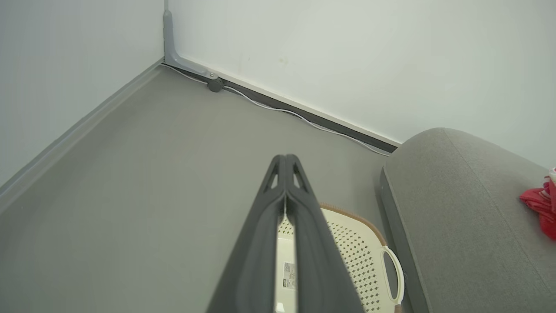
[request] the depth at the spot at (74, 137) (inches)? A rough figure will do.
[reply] 20 in
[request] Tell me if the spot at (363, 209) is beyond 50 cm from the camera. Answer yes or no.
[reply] yes
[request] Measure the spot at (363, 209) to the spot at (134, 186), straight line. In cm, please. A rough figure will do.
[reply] 67 cm
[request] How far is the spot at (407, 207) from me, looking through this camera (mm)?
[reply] 569 mm
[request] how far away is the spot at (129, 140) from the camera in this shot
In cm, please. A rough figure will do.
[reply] 57 cm
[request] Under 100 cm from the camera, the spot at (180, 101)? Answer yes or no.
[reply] yes
